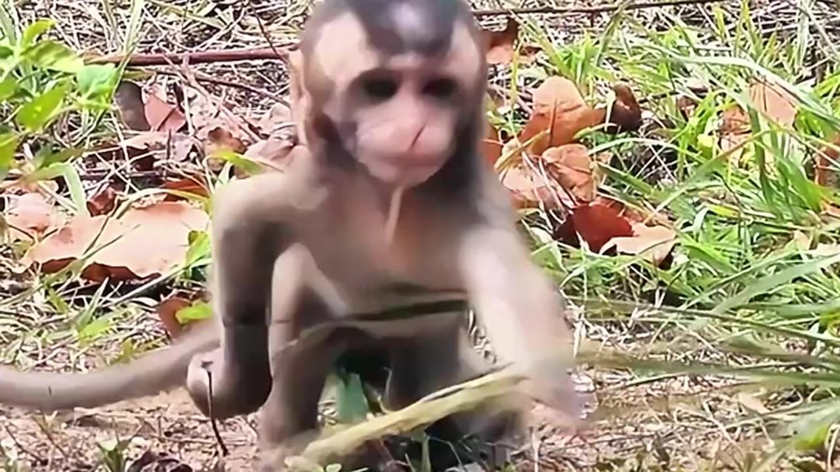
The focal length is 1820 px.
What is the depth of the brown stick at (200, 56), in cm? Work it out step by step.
Edge pixels: (89, 63), (287, 52)
Real span ≈ 31.5 cm
Apparent span = √((287 − 89)² + (63 − 52)²) = 198 px
Distance = focal length × real span ÷ apparent span = 1820 × 31.5 ÷ 198 = 289.5 cm
